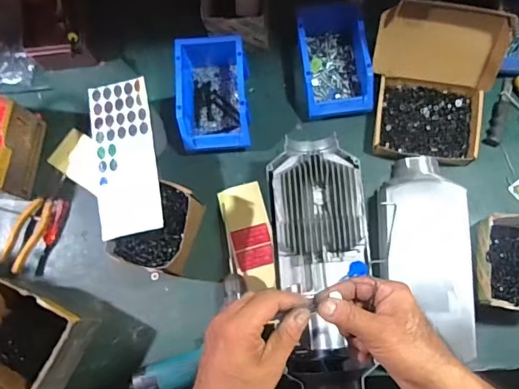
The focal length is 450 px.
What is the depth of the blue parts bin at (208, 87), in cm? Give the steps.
Opposite edges: (208, 37), (214, 151)
Actual size ≈ 20.0 cm
Apparent size = √((214 − 208)² + (151 − 37)²) = 114 px
Depth = focal length × actual size / apparent size = 450 × 20.0 / 114 = 78.9 cm
